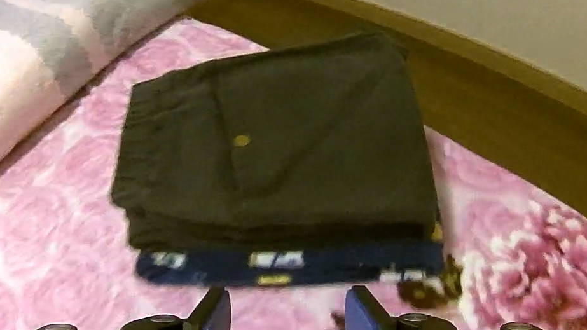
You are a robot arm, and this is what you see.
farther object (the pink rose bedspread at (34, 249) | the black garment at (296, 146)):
pink rose bedspread
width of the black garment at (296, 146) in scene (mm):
283
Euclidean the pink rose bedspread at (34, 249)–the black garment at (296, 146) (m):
0.333
